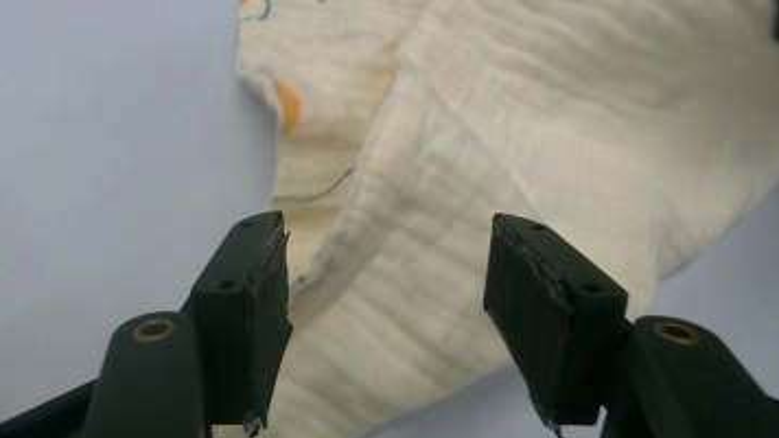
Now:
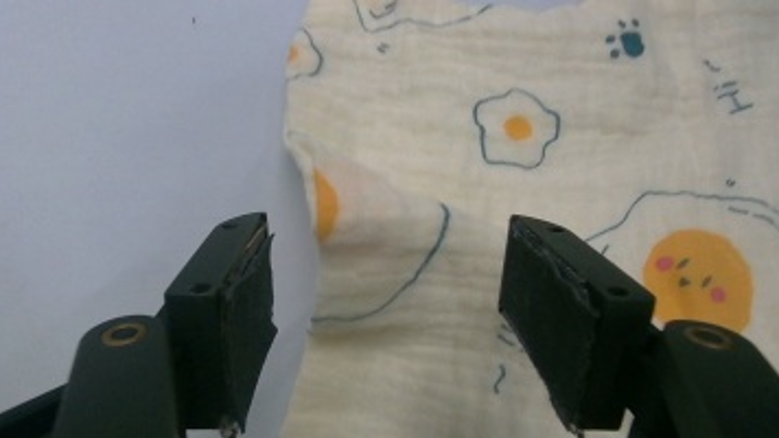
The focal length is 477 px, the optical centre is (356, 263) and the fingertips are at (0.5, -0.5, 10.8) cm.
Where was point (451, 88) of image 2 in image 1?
[380, 34]
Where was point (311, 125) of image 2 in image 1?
[262, 61]
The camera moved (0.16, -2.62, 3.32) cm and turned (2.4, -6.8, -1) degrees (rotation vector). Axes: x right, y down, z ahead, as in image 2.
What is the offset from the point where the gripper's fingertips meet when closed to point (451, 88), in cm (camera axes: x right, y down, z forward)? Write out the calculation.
Same point in image 1: (380, 34)
Lens distortion: small
With the camera's turn undone = (380, 34) rotated by (-2.4, 6.8, 1) degrees = (440, 56)
Disparity in y = 56 - 88 = -32 px
Pixels from centre = 56 - 263 = -207 px
Depth = (focal length · move down - pixels from centre · move ahead) / disparity = (477 · (-2.62) - (-207) · 3.32) / (-32) = (-1249.74 - (-687.24)) / (-32) = -562.5 / (-32) = 17.6 cm
Right of the camera = (x - centre x) · depth / focal length = (451 - 356) · 17.6 / 477 = 3.5 cm
Down from the camera = (y - centre y) · depth / focal length = (88 - 263) · 17.6 / 477 = -6.5 cm
Offset = (right, down, depth) - fingertips = (3.5, -6.5, 17.6) - (0.5, -0.5, 10.8) = (3.0, -6.0, 6.8) cm
If I closed now, would that point be between the fingertips? no
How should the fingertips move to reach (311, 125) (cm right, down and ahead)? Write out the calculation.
Same point in image 1: (262, 61)
Lens distortion: small
With the camera's turn undone = (262, 61) rotated by (-2.4, 6.8, 1) degrees = (324, 86)
Disparity in y = 86 - 125 = -39 px
Pixels from centre = 86 - 263 = -177 px
Depth = (focal length · move down - pixels from centre · move ahead) / disparity = (477 · (-2.62) - (-177) · 3.32) / (-39) = (-1249.74 - (-587.64)) / (-39) = -662.1 / (-39) = 17.0 cm
Right of the camera = (x - centre x) · depth / focal length = (311 - 356) · 17.0 / 477 = -1.6 cm
Down from the camera = (y - centre y) · depth / focal length = (125 - 263) · 17.0 / 477 = -4.9 cm
Offset = (right, down, depth) - fingertips = (-1.6, -4.9, 17.0) - (0.5, -0.5, 10.8) = (-2.1, -4.4, 6.2) cm
If I closed now, would that point be between the fingertips? no
